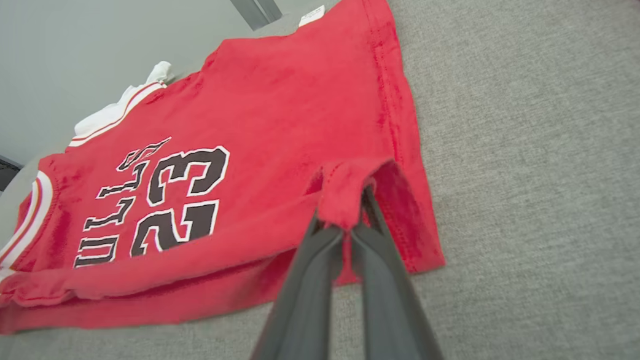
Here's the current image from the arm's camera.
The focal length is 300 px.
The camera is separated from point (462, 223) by 138 mm.
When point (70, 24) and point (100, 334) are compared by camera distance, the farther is point (70, 24).
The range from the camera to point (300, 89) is 224 mm.
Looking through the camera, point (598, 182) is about 120 mm away.
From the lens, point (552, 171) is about 130 mm away.
